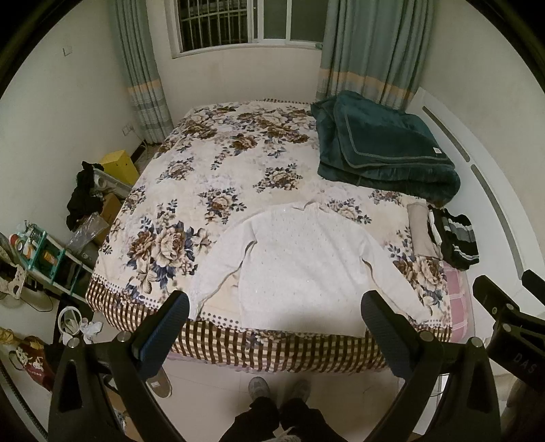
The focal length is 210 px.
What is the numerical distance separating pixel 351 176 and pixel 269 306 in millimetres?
698

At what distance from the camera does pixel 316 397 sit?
783 millimetres

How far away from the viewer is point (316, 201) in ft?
2.91

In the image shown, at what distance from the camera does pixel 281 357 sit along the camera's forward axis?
1.820 ft

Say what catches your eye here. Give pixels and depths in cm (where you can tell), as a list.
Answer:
- black striped garment (456, 238)
- bed (204, 163): 101.7 cm
- folded beige garment (421, 231): 78.9 cm
- folded dark green blanket (382, 143): 78.9 cm
- small white knit sweater (300, 265): 71.6 cm

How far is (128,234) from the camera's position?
0.77 m

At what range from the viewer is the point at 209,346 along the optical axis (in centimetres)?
55.2

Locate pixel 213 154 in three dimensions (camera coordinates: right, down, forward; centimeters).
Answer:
(-33.7, -41.6, 106.0)

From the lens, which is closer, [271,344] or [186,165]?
[271,344]

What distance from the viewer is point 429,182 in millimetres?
814

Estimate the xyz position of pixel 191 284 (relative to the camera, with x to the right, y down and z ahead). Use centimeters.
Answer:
(-28.2, 19.1, 65.7)

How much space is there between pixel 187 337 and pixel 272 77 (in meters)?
1.85

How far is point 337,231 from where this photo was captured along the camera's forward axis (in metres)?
0.80

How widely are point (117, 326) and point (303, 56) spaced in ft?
6.79

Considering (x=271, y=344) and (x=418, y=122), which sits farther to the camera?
(x=418, y=122)

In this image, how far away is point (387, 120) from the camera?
1033 mm

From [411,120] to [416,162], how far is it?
596 millimetres

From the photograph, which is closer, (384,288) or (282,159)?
(384,288)
